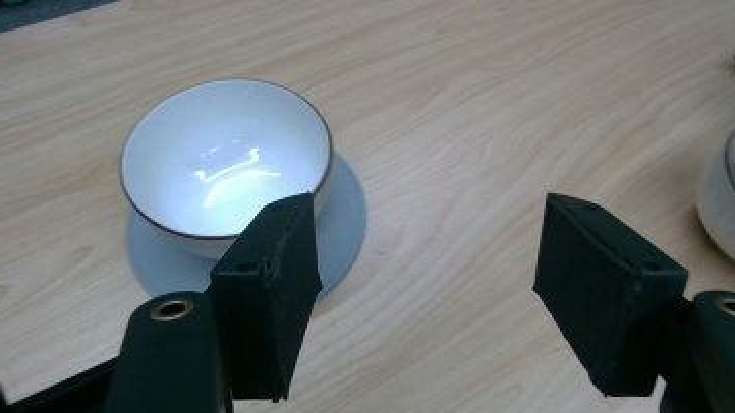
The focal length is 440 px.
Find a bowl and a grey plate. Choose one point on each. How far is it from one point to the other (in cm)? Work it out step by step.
Bowl: pixel (227, 147), depth ~ 25.6 cm
Grey plate: pixel (170, 269), depth ~ 27.9 cm
Offset across the image ~ 8.5 cm
Depth offset = 27.9 - 25.6 = 2.3 cm
Distance = sqrt(offset across the image**2 + depth offset**2) = sqrt(8.5**2 + 2.3**2) = 8.8 cm
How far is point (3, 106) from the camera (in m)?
0.338
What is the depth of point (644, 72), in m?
0.419
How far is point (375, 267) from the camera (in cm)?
29.7
